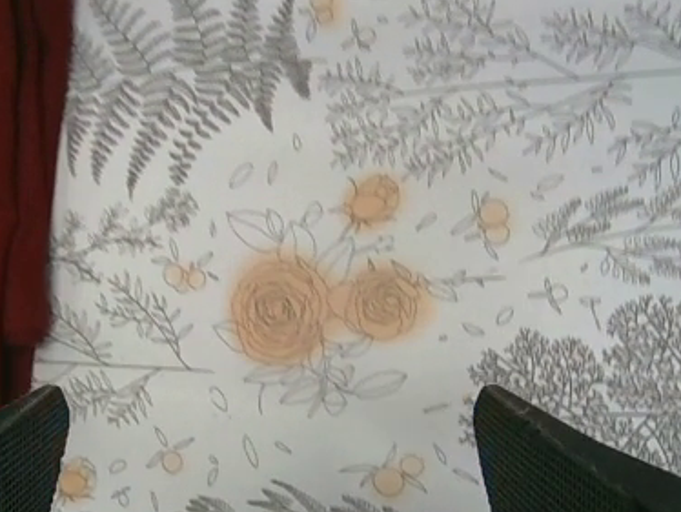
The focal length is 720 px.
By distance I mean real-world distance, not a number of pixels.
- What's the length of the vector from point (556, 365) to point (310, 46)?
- 6.1 in or so.
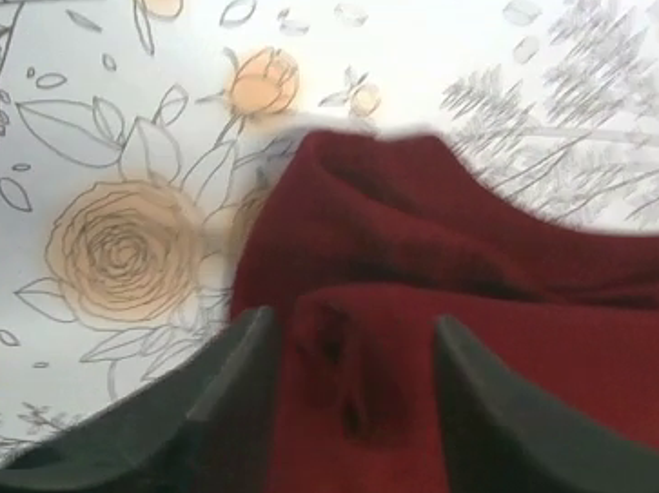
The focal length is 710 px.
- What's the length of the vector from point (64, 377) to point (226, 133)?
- 3.0 in or so.
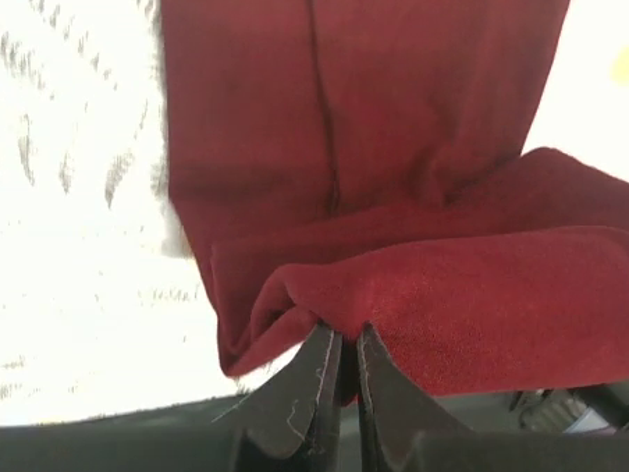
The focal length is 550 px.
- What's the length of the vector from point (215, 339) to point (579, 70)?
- 11.0 in or so.
